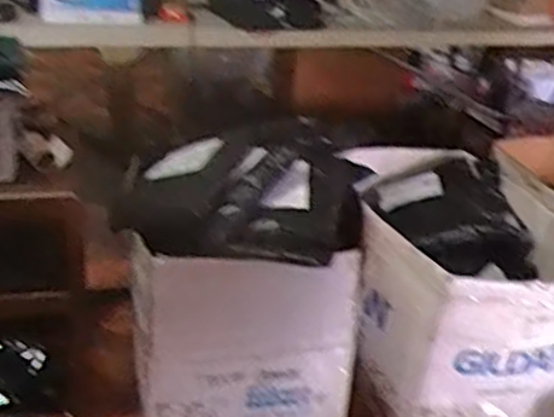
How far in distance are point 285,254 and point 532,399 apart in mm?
702

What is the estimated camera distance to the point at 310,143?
169.4cm

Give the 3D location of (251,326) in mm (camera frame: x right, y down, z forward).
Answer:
(-51, 239, 1564)

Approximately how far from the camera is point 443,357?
5.311ft

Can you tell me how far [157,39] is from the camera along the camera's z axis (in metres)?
1.968

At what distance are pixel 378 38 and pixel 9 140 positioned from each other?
120.4 cm

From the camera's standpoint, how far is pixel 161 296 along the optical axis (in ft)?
4.994

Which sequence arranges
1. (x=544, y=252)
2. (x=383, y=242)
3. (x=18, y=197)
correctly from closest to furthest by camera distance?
1. (x=18, y=197)
2. (x=383, y=242)
3. (x=544, y=252)

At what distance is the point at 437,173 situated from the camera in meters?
2.130

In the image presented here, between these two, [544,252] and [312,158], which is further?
[544,252]

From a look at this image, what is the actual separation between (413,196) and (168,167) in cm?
72.4

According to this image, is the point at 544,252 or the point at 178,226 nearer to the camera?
the point at 178,226

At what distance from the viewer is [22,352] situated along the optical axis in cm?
185.6

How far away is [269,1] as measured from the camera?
206.2cm

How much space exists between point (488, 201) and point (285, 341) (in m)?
0.761

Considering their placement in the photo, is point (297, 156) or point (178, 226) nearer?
point (178, 226)

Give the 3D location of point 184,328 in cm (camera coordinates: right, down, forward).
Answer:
(-18.6, 23.9, 155.8)

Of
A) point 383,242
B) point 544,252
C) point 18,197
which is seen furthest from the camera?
point 544,252

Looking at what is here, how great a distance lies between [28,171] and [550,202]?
1295 millimetres

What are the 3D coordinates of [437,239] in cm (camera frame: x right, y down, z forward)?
(38.6, 7.6, 184.0)

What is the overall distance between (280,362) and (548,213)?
33.71 inches

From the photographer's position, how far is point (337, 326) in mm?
1625

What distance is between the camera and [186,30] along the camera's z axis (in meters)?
1.928
